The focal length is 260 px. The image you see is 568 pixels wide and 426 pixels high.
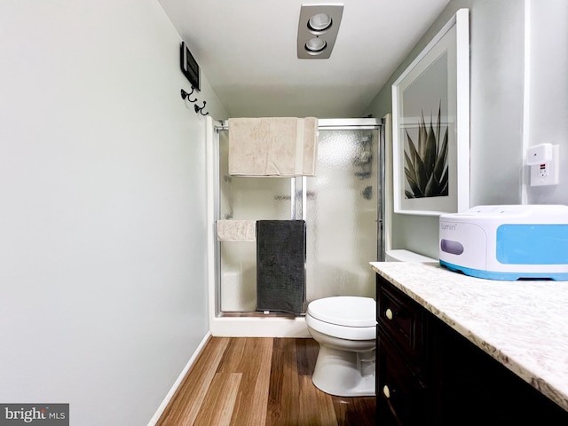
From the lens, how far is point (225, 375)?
1.60 metres

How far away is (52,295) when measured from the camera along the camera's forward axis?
2.29 feet

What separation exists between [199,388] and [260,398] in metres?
0.38

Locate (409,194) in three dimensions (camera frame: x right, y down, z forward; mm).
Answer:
(837, -121, 1703)

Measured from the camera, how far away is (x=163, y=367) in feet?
4.32

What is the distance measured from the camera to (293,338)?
2.07m

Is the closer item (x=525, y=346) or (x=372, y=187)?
(x=525, y=346)

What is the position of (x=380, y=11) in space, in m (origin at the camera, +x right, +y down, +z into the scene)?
(0.51, -1.07, 1.36)

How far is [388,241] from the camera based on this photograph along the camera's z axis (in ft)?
6.88

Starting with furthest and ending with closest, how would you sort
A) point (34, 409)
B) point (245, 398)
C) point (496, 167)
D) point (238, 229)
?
point (238, 229) > point (245, 398) > point (496, 167) > point (34, 409)

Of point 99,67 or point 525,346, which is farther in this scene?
point 99,67

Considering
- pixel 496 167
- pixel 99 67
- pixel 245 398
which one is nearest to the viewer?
pixel 99 67

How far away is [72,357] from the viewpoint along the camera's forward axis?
0.76m

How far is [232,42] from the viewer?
1.61 m

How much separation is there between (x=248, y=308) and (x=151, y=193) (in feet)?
4.57

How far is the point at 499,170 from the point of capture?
1033 millimetres

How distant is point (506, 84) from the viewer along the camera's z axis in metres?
0.98

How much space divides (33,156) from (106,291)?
1.61 ft

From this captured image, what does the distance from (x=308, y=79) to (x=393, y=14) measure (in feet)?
2.61

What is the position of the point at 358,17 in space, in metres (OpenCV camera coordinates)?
(0.41, -1.07, 1.40)

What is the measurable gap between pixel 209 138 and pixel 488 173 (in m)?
1.82

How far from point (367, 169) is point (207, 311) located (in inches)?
70.0

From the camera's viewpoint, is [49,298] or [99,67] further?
[99,67]
